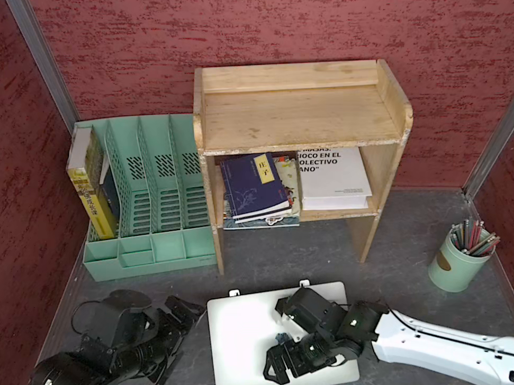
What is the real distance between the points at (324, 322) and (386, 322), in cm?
10.2
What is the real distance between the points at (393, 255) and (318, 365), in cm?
49.7
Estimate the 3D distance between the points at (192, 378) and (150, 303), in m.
0.420
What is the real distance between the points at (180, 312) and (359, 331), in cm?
27.7
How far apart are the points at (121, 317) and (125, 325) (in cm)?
1.8
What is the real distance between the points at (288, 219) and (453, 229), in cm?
40.9
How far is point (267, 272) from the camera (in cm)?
103.9
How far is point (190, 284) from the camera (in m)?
1.021
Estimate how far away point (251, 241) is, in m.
1.105
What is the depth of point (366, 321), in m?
0.579
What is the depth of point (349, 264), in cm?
106.4
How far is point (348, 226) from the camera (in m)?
1.135
